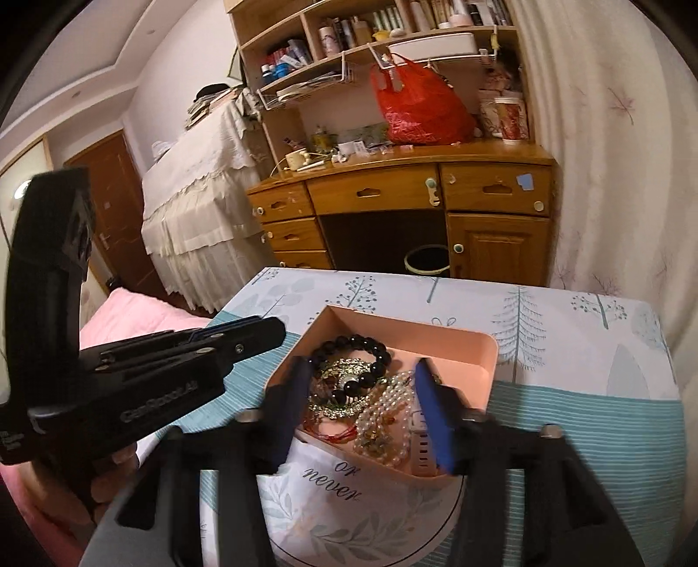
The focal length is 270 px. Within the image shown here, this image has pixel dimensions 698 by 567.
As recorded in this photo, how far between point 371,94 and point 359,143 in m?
0.444

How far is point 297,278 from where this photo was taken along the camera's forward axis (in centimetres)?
43.1

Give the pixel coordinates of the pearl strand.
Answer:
[388,414]

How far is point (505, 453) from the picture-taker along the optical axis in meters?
0.057

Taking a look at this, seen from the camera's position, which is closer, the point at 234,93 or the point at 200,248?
the point at 234,93

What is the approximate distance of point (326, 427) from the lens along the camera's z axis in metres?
0.218

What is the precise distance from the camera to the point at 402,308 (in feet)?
1.038

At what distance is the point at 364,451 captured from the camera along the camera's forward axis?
18.9 cm

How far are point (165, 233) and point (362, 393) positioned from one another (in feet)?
6.969

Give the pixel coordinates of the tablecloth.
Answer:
[589,418]

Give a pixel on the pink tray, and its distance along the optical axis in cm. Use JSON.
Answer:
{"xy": [462, 344], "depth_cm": 21.9}

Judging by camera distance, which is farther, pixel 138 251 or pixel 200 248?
pixel 138 251

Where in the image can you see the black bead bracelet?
[349,344]

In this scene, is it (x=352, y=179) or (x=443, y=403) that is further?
(x=352, y=179)

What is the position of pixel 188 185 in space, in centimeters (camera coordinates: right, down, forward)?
(-105.9, -70.3, 133.6)

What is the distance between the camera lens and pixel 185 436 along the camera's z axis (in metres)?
0.065

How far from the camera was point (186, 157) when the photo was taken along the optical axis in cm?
130.7

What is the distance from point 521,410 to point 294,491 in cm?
20.3

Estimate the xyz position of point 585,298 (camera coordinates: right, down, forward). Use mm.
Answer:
(285, 2, 244)

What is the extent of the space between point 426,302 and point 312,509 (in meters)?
0.253

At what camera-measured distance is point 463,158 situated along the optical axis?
66.4 centimetres
